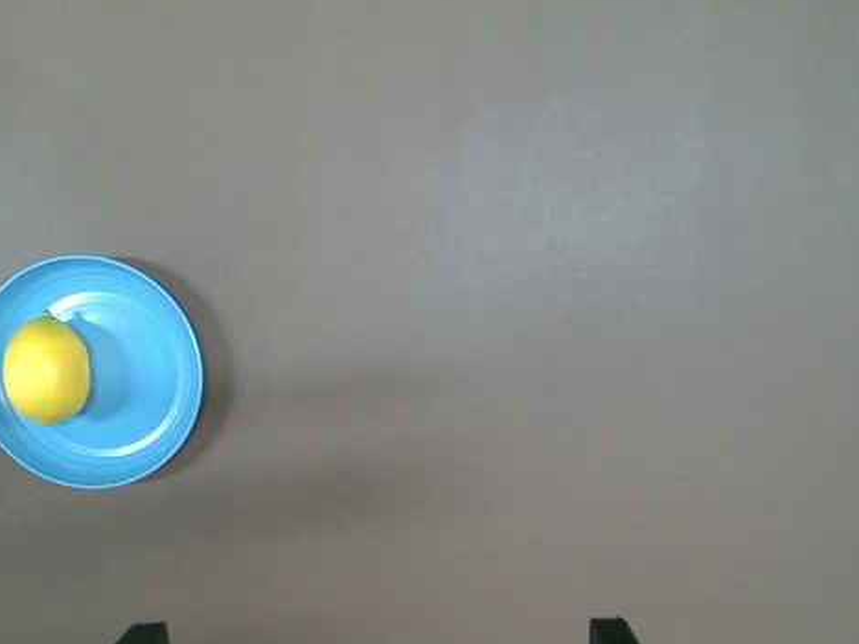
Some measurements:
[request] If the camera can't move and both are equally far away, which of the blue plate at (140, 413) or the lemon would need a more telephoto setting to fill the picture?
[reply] the lemon
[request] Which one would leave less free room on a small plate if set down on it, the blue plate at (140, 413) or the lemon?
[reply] the blue plate
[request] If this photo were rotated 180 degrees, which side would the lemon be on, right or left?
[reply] right
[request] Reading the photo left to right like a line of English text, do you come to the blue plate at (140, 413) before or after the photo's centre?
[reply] before
